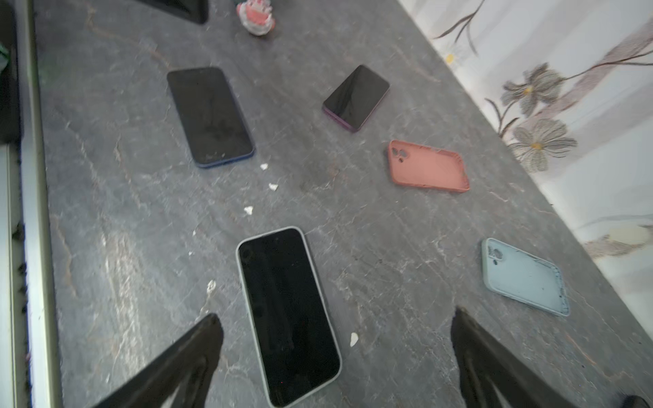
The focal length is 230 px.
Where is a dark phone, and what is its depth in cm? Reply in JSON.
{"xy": [352, 102], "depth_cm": 39.4}
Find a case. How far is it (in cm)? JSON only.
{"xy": [522, 276], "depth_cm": 35.4}
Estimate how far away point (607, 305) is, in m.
0.39
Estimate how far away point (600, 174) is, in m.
0.42
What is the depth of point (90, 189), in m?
0.23
